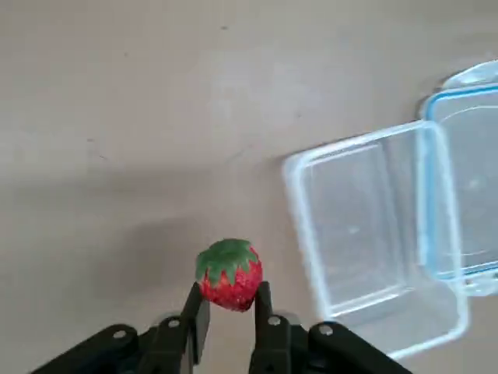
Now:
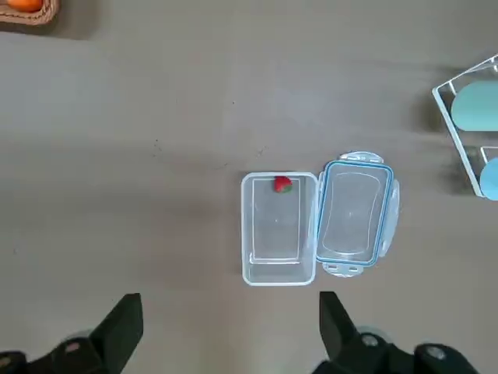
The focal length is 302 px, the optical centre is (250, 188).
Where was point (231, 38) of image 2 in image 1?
out of view
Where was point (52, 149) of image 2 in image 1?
out of view
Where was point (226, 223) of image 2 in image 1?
[269, 258]
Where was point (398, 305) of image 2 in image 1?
out of view
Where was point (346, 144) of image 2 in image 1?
[449, 59]
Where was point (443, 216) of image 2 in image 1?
out of view
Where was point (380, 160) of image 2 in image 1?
out of view
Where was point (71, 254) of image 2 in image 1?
out of view
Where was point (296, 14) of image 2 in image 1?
out of view
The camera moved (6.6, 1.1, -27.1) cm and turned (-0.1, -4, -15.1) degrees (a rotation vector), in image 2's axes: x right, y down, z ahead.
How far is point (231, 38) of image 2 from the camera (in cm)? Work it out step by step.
In image 1: out of view, so can't triangulate
Depth by eye ≈ 51.6 cm
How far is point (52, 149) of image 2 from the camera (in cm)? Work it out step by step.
In image 1: out of view, so can't triangulate
Depth by eye ≈ 55.3 cm
